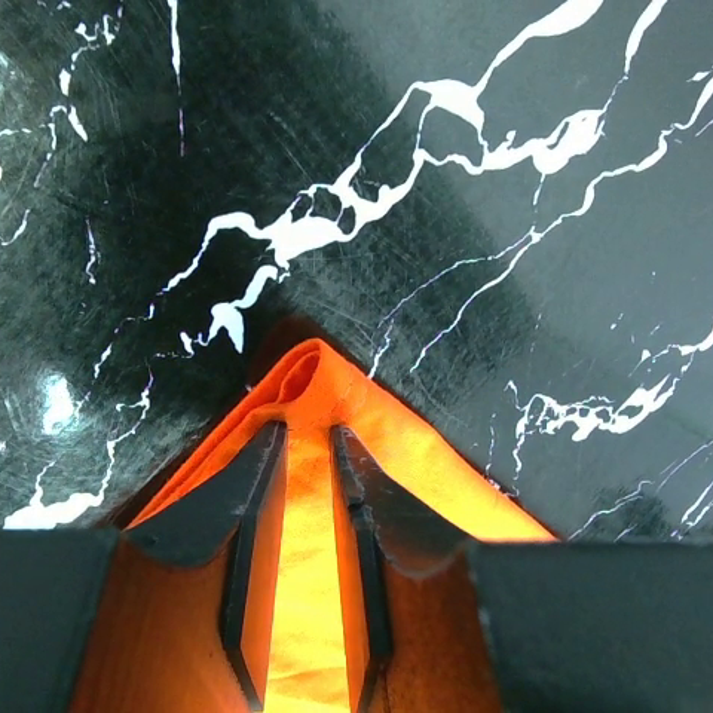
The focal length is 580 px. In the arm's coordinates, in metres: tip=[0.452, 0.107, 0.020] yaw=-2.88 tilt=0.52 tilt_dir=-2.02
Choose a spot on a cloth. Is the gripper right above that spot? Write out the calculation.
Cloth: pixel (315, 392)
Where the gripper would land: (302, 432)
Gap right in the image ~ 0.003 m
Gap up in the image ~ 0.013 m
Image right, in the arm's axes = (cos(yaw), sin(yaw)) = (cos(-2.88), sin(-2.88)) = (-0.966, -0.259)
Image up, in the arm's axes = (-sin(yaw), cos(yaw)) = (0.259, -0.966)
Move = gap right * image right + gap up * image up = 0.003 * (-0.966, -0.259) + 0.013 * (0.259, -0.966) = (0.000, -0.013) m
Goal = tip + move = (0.452, 0.107) + (0.000, -0.013) = (0.452, 0.094) m
Length of the move = sqrt(0.000**2 + (-0.013)**2) = 0.013 m
Lined up (within 0.02 m)? 0.013 < 0.02, so yes
